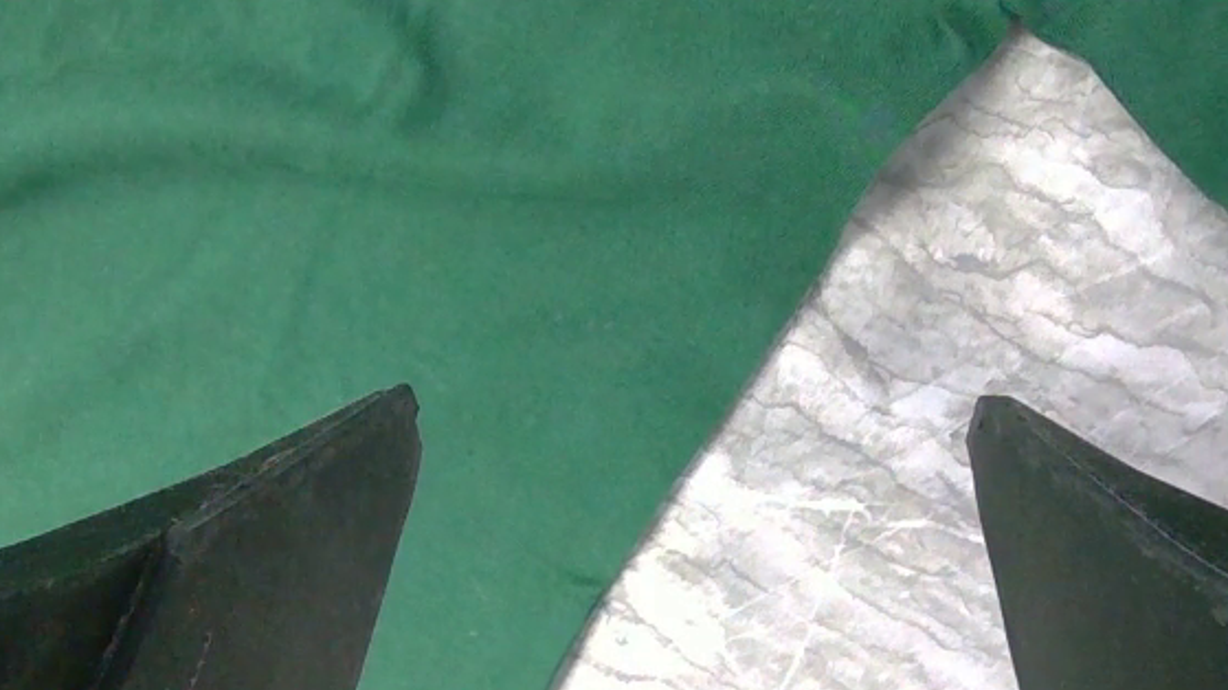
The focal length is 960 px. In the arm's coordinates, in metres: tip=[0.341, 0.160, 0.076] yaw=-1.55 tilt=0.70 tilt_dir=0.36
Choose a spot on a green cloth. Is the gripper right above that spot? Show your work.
Green cloth: pixel (328, 86)
Where the gripper would land: (780, 319)
Offset right in the image ≈ -0.105 m
Offset up in the image ≈ 0.050 m
Image right, in the arm's axes = (cos(yaw), sin(yaw)) = (cos(-1.55), sin(-1.55)) = (0.021, -1.000)
Image up, in the arm's axes = (-sin(yaw), cos(yaw)) = (1.000, 0.021)
Move = offset right × image right + offset up × image up = -0.105 × (0.021, -1.000) + 0.050 × (1.000, 0.021) = (0.048, 0.106) m
Goal = tip + move = (0.341, 0.160) + (0.048, 0.106) = (0.389, 0.266) m
Length of the move = √(0.048² + 0.106²) = 0.116 m
Lined up (within 0.02 m)? 0.116 ≥ 0.02, so no
